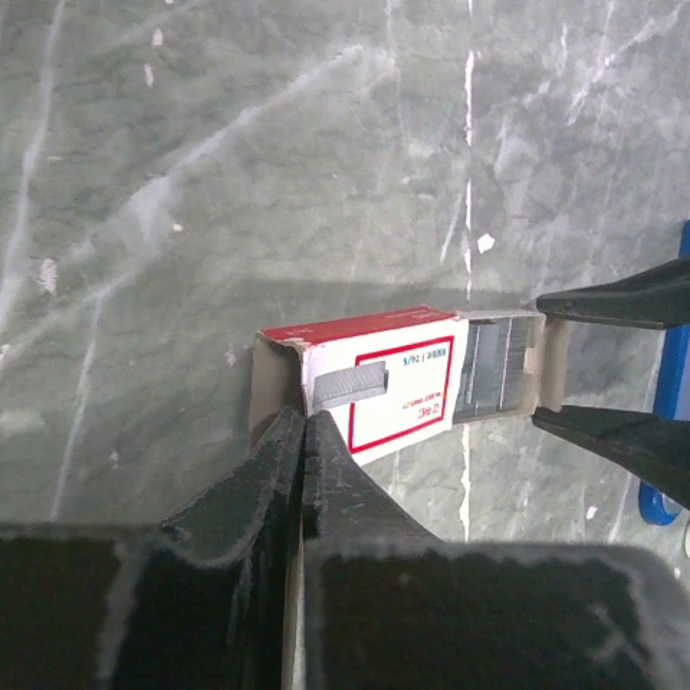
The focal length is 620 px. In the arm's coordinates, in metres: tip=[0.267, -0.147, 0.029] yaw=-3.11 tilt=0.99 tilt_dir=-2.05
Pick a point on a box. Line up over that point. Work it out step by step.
Box: at (417, 370)
Spot straight below the gripper: (254, 406)
Offset right in the picture: about 0.037 m
Offset up in the picture: about 0.010 m
Picture right, in the arm's axes = (cos(yaw), sin(yaw)) = (cos(-3.11), sin(-3.11)) = (-1.000, -0.032)
Picture up, in the arm's axes = (-sin(yaw), cos(yaw)) = (0.032, -1.000)
Move = offset right * picture right + offset up * picture up = 0.037 * (-1.000, -0.032) + 0.010 * (0.032, -1.000) = (-0.037, -0.011) m
New position = tip + move = (0.267, -0.147) + (-0.037, -0.011) = (0.230, -0.158) m
Distance to move = sqrt((-0.037)^2 + (-0.011)^2) = 0.039 m
Already lined up (within 0.02 m)? 0.039 >= 0.02, so no
